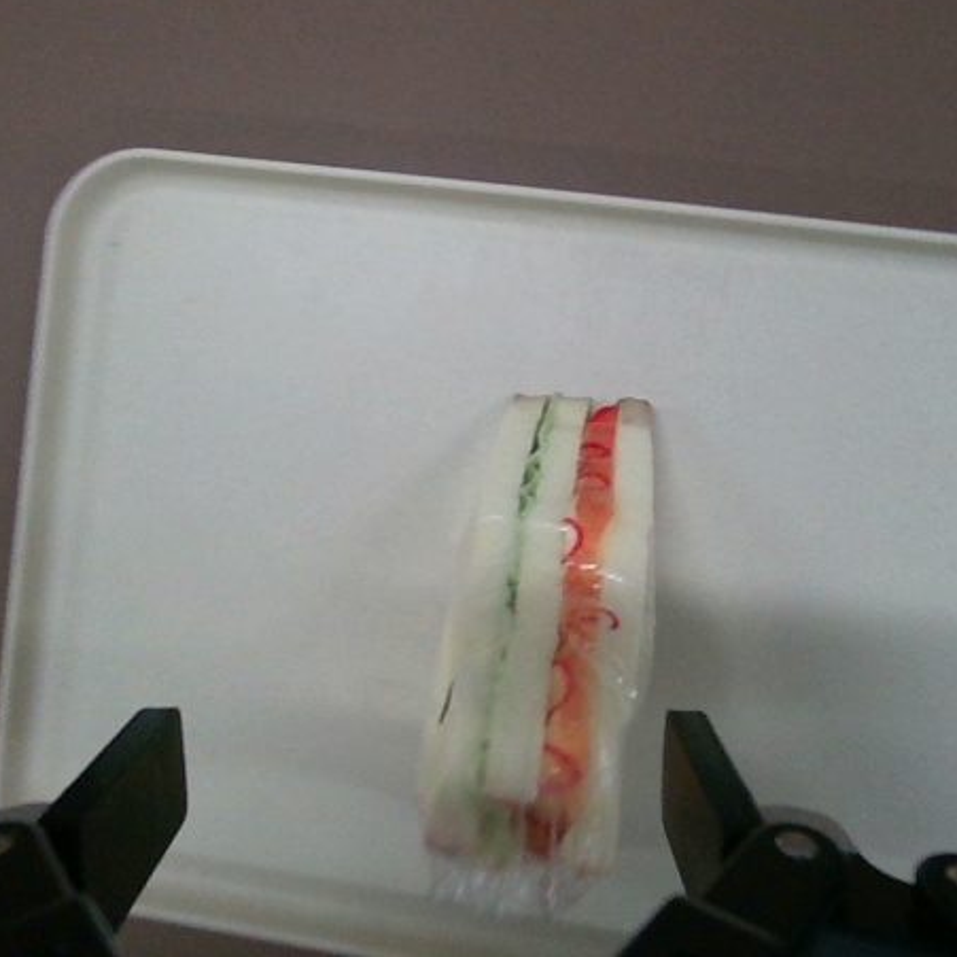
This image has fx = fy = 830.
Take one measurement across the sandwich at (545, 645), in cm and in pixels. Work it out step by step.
True size ≈ 17.5 cm
Opposite edges: (498, 904), (590, 399)
Size in pixels = √((590 - 498)² + (904 - 399)²) = 513 px
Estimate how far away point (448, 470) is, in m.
0.284
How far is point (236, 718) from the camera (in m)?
0.293
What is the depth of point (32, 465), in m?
0.292
